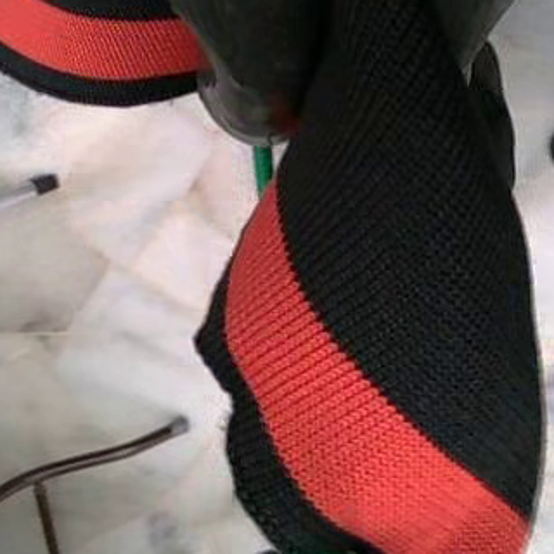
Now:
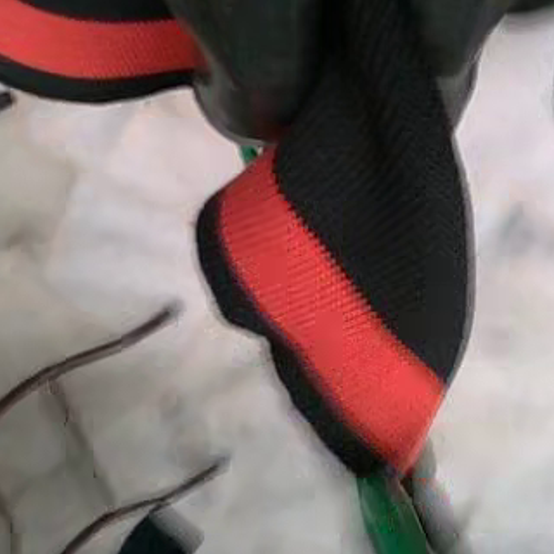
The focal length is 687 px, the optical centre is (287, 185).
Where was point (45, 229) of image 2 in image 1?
[65, 318]
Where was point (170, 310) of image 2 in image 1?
[176, 425]
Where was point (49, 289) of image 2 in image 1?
[57, 382]
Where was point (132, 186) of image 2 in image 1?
[158, 286]
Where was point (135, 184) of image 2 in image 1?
[162, 285]
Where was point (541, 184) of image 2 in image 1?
out of view
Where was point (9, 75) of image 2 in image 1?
moved
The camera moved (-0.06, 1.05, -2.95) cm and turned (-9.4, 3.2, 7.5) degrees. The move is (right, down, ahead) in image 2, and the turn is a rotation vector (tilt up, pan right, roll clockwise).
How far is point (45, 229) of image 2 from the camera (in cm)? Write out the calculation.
In image 1: (65, 318)
Lens distortion: small
With the camera's turn undone = (65, 318) rotated by (9.4, -3.2, -7.5) degrees = (39, 235)
Disparity in x = 39 − 45 = -6 px, too small to triangulate
Depth ≈ 108.2 cm
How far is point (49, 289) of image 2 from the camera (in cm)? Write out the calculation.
In image 1: (57, 382)
Lens distortion: small
With the camera's turn undone = (57, 382) rotated by (9.4, -3.2, -7.5) degrees = (43, 297)
Disparity in y = 297 − 289 = 8 px, too small to triangulate
Depth ≈ 115.1 cm
